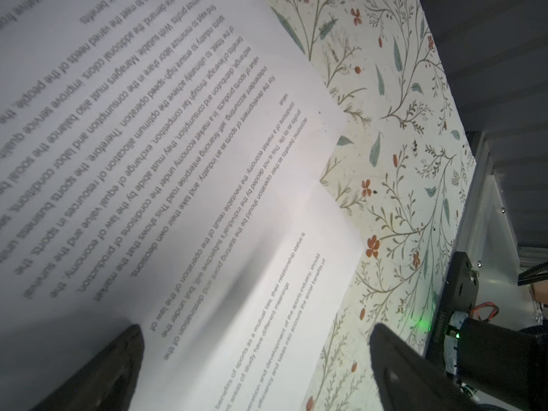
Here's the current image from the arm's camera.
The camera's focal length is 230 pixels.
Which one is farther, camera-wise: pixel column 523, row 254 or pixel column 228, row 360?
Answer: pixel column 523, row 254
How far is pixel column 166, row 295 from where the picture was taken? Give it in centimetres. Number only.
Answer: 10.0
Is pixel column 2, row 344 or pixel column 362, row 356 the nearer one?
Answer: pixel column 2, row 344
is pixel column 350, row 334 further away than 36 cm from cam
Write 1 for yes and 0 for no.
Answer: 0
For the log: distance between pixel column 362, row 356 and pixel column 350, row 334? Give it in centimetres. Number only.
Answer: 2.4
